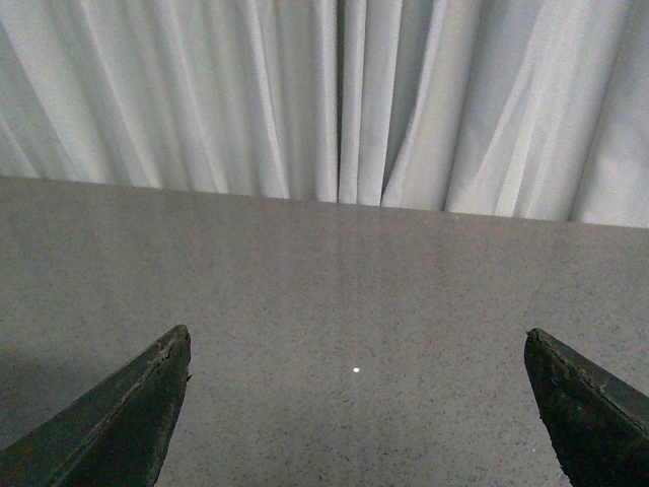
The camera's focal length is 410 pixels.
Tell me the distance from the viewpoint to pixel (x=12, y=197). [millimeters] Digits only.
748
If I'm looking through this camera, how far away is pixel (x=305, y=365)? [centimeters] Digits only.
38.9
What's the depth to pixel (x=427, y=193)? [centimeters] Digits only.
65.2
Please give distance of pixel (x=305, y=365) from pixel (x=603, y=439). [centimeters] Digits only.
33.2
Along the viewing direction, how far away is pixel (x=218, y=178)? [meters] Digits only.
0.737
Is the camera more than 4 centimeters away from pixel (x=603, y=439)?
yes
